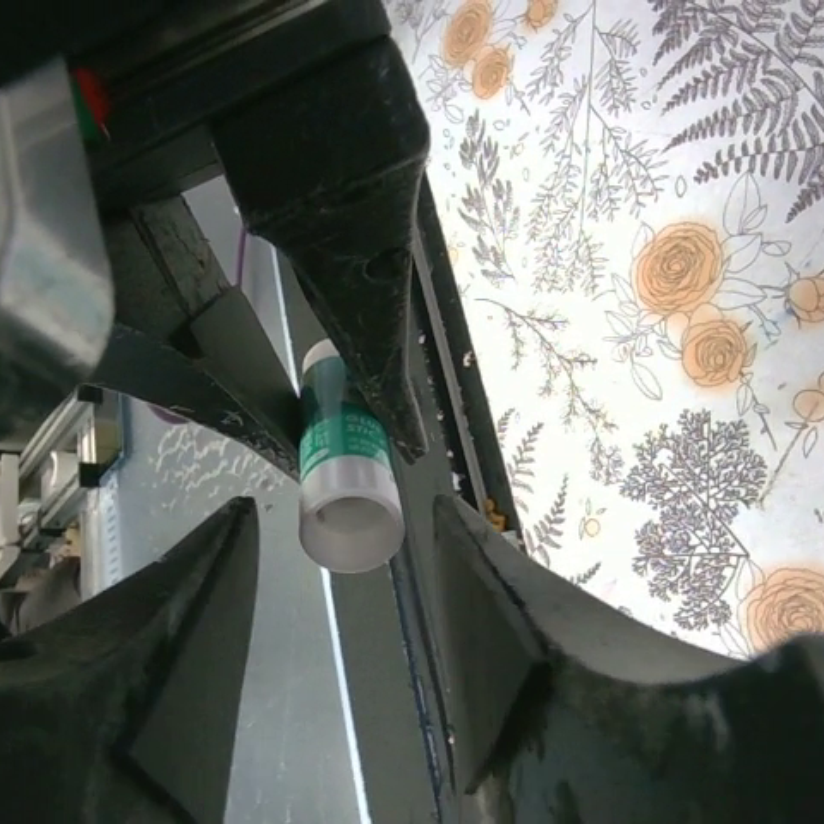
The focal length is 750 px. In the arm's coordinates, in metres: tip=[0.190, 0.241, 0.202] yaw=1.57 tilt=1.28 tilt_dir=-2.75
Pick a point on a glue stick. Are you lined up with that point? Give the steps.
Glue stick: at (349, 484)
Spot straight below the gripper: (782, 540)
Gap right in the picture ≈ 0.011 m (as if seen from straight overhead; perspective puts the point's pixel left of the landing spot)
Gap up in the picture ≈ 0.003 m
Picture right, in the arm's axes = (cos(yaw), sin(yaw)) = (cos(1.57), sin(1.57)) = (0.001, 1.000)
Picture up, in the arm's axes = (-sin(yaw), cos(yaw)) = (-1.000, 0.001)
Move = gap right × picture right + gap up × picture up = 0.011 × (0.001, 1.000) + 0.003 × (-1.000, 0.001) = (-0.003, 0.011) m
New position = tip + move = (0.190, 0.241) + (-0.003, 0.011) = (0.187, 0.252) m
Distance to move = √((-0.003)² + 0.011²) = 0.011 m
Lined up (within 0.02 m)? 0.011 < 0.02, so yes
